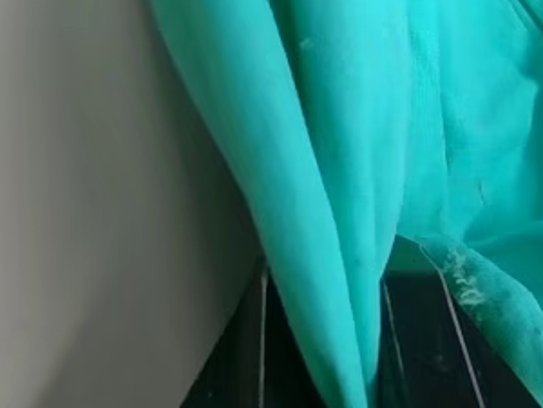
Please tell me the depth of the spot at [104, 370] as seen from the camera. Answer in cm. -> 9.2
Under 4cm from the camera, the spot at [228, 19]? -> no
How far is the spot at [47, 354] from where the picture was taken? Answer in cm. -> 9.0
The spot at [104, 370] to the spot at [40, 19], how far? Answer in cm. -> 5.6
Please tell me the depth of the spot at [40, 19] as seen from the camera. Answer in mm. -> 112
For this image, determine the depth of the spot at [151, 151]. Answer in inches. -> 4.3
